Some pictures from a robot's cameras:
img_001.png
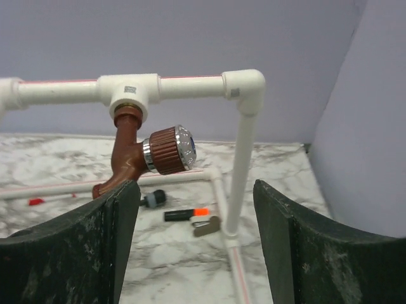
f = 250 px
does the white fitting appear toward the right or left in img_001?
left

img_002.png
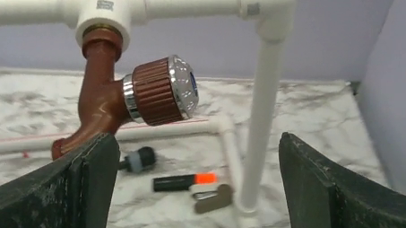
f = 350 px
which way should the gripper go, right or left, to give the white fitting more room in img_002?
right

